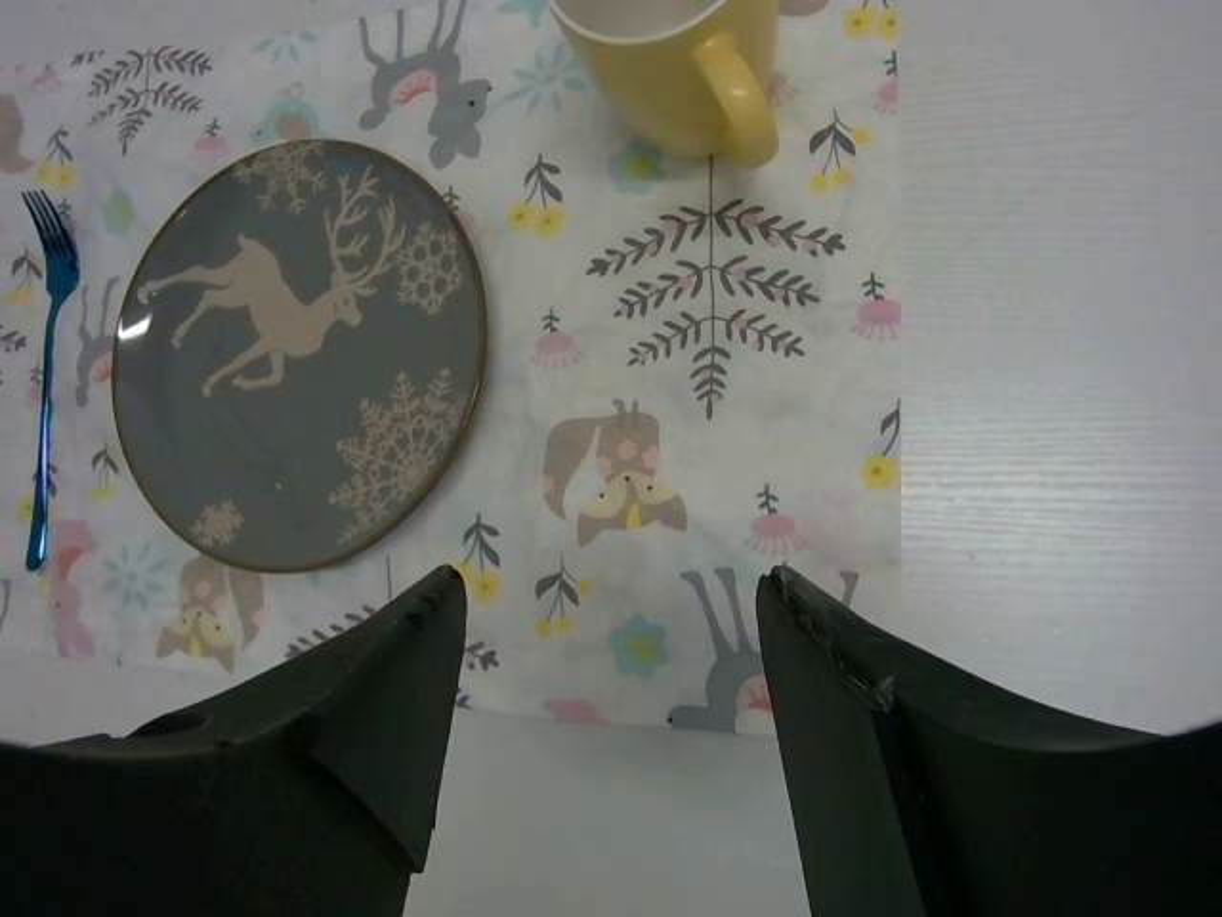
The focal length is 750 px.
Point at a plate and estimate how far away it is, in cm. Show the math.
Pixel: (302, 335)
Edge pixels: (256, 568), (341, 142)
Apparent size = √((341 − 256)² + (568 − 142)²) = 434 px
True size ≈ 21.1 cm
Distance from the camera = focal length × true size ÷ apparent size = 750 × 21.1 ÷ 434 = 36.5 cm
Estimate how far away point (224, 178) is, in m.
0.382
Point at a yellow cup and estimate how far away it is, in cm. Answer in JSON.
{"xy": [680, 67], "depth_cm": 25.1}
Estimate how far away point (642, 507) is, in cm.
32.7
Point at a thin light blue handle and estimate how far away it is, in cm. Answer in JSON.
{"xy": [35, 554], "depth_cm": 41.4}
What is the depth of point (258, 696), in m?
0.084
